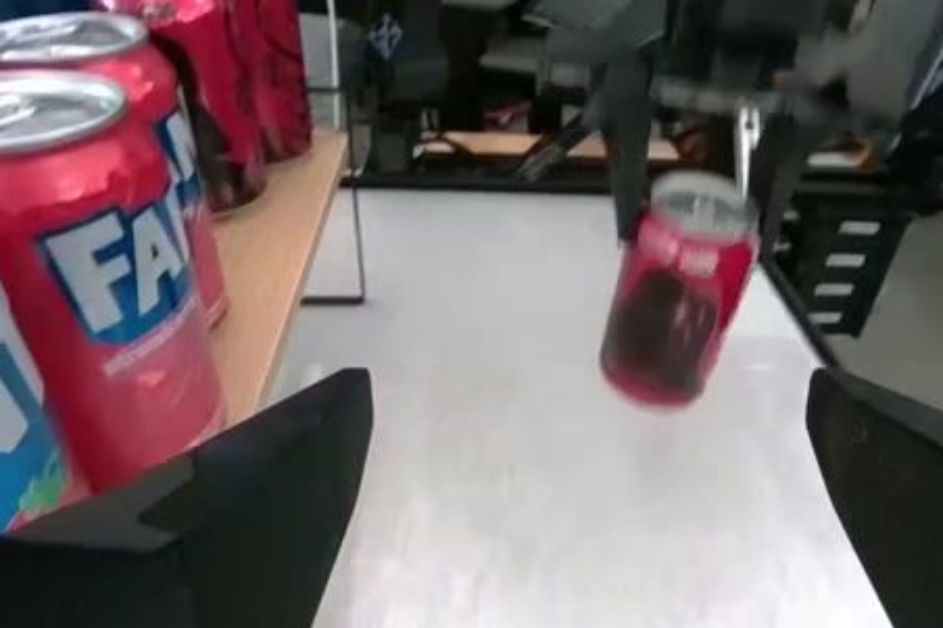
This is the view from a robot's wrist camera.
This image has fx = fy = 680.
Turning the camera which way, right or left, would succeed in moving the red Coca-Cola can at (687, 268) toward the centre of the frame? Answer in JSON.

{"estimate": "right"}

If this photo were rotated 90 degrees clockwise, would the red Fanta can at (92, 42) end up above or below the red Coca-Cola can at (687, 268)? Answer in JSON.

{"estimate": "above"}

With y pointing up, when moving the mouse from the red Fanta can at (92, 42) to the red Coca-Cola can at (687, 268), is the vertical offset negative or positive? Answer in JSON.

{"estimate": "negative"}

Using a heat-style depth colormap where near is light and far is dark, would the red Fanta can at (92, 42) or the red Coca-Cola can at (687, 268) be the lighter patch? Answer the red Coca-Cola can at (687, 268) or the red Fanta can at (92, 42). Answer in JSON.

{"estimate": "the red Fanta can"}

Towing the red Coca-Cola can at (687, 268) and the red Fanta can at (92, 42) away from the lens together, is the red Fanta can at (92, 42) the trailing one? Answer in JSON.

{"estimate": "yes"}

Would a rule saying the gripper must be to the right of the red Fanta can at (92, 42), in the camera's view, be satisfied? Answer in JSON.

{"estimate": "yes"}

